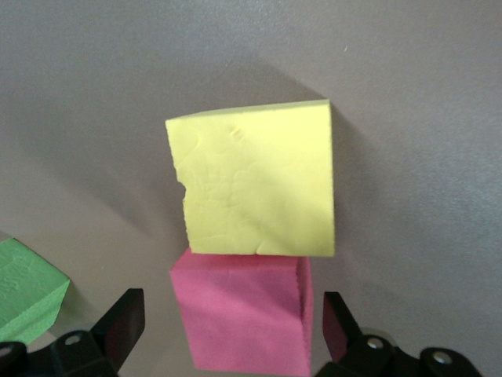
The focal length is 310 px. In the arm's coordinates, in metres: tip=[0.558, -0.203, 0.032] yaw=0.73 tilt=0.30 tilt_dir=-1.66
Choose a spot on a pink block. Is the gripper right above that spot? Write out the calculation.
Pink block: pixel (246, 305)
Going straight down, the gripper lands at: (234, 306)
Error right in the picture ~ 0.012 m
Error up in the picture ~ 0.018 m
Picture right, in the arm's axes = (cos(yaw), sin(yaw)) = (cos(0.73), sin(0.73)) = (0.745, 0.667)
Picture up, in the arm's axes = (-sin(yaw), cos(yaw)) = (-0.667, 0.745)
Move = error right * picture right + error up * picture up = 0.012 * (0.745, 0.667) + 0.018 * (-0.667, 0.745) = (-0.003, 0.021) m
New position = tip + move = (0.558, -0.203) + (-0.003, 0.021) = (0.555, -0.182) m
Distance to move = sqrt((-0.003)**2 + 0.021**2) = 0.021 m
Lined up (within 0.02 m)? 0.021 >= 0.02, so no
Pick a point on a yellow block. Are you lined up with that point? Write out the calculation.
Yellow block: pixel (253, 166)
Going straight down, the gripper lands at: (234, 306)
Error right in the picture ~ 0.017 m
Error up in the picture ~ 0.082 m
Picture right, in the arm's axes = (cos(yaw), sin(yaw)) = (cos(0.73), sin(0.73)) = (0.745, 0.667)
Picture up, in the arm's axes = (-sin(yaw), cos(yaw)) = (-0.667, 0.745)
Move = error right * picture right + error up * picture up = 0.017 * (0.745, 0.667) + 0.082 * (-0.667, 0.745) = (-0.042, 0.072) m
New position = tip + move = (0.558, -0.203) + (-0.042, 0.072) = (0.516, -0.131) m
Distance to move = sqrt((-0.042)**2 + 0.072**2) = 0.083 m
Lined up (within 0.02 m)? 0.083 >= 0.02, so no
